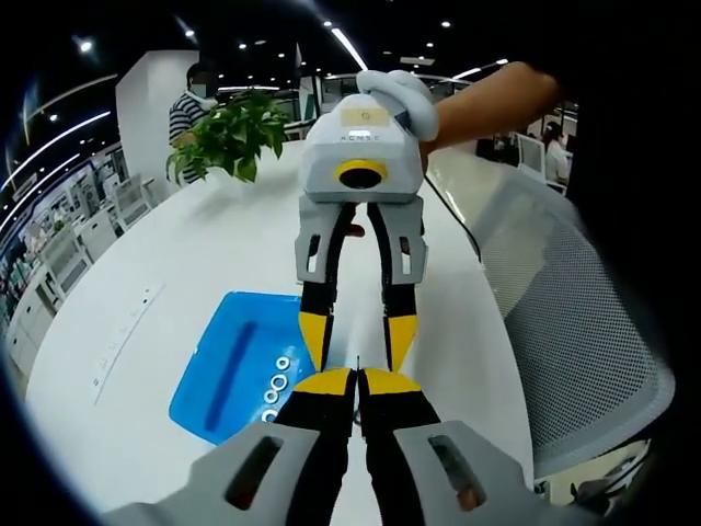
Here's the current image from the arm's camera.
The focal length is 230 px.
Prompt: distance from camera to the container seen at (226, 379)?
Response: Approximately 20.5 cm.

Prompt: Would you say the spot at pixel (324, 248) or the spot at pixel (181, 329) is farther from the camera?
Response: The spot at pixel (181, 329).

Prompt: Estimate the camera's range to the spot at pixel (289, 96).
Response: Approximately 410.0 cm.

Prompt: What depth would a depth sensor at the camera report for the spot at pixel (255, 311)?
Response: Approximately 25.7 cm.

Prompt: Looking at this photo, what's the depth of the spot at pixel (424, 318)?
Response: Approximately 27.3 cm.

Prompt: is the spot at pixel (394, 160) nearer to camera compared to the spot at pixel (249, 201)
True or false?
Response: True.

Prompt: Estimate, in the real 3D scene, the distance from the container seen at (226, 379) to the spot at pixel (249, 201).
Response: Approximately 54.8 cm.

